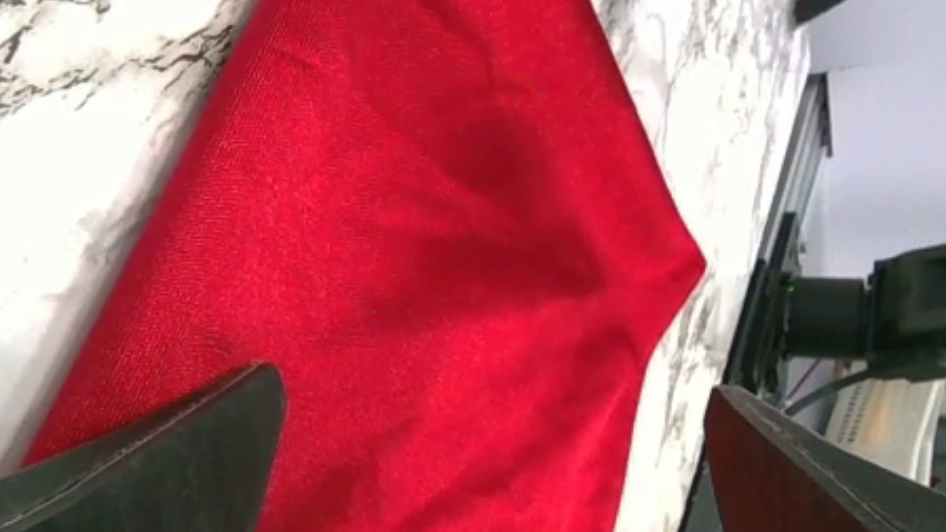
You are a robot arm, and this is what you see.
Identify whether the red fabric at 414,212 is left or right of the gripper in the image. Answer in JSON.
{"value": "left"}

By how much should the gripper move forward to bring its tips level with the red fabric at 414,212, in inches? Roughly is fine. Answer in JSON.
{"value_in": 2}

